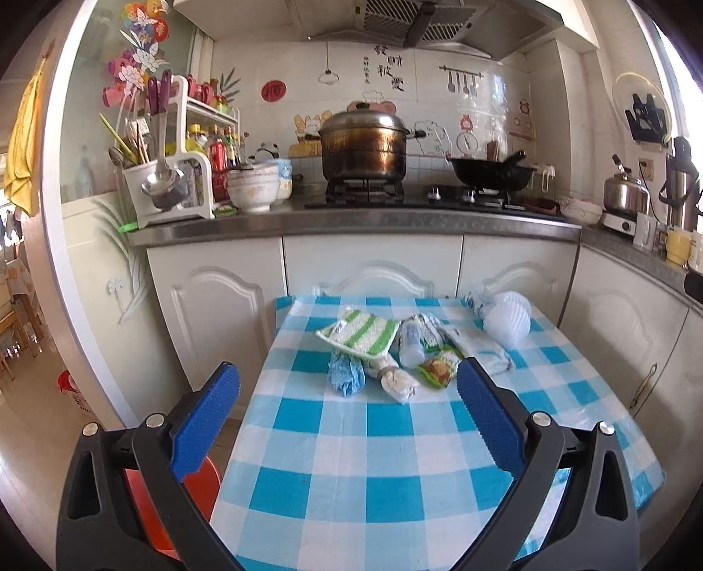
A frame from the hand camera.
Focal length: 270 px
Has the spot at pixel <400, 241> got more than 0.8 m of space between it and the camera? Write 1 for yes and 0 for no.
0
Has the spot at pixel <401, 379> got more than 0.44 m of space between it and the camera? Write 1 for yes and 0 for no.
0
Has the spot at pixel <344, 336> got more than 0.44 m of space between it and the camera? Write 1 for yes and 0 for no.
0
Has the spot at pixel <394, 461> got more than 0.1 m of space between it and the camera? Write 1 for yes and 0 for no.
1
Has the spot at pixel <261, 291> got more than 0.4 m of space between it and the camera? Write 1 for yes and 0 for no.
1
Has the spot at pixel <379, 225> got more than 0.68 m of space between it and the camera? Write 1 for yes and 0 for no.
0
